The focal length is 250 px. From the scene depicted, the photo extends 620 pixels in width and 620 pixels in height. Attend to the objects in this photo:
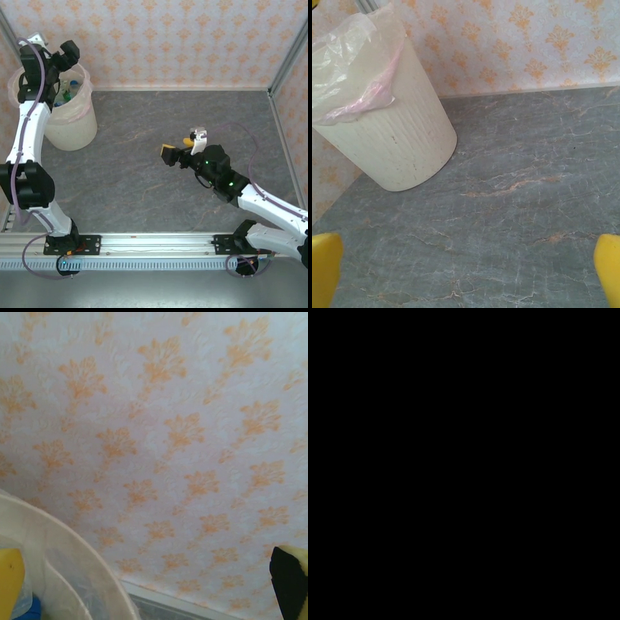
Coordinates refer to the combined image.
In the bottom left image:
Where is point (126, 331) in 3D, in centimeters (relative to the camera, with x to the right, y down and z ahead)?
(-2.9, -14.3, 26.5)

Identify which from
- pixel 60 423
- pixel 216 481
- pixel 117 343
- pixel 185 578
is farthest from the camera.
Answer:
pixel 185 578

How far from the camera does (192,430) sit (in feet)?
1.095

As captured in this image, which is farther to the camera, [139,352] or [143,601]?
[143,601]

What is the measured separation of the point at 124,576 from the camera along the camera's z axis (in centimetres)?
52.8

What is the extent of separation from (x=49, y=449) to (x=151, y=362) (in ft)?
0.611

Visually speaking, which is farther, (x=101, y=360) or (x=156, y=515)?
(x=156, y=515)

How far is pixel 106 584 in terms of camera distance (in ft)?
0.608

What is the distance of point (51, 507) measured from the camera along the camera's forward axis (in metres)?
0.417

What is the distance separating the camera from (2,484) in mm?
388

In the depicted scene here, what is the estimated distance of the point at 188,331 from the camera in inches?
10.45

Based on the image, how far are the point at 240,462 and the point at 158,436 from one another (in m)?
0.124

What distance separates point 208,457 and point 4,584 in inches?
12.17

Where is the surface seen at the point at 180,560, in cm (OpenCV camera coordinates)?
(5.2, 18.6, 49.7)

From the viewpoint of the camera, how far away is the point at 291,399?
308 mm

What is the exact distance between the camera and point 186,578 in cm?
53.0

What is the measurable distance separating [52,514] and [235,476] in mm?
307
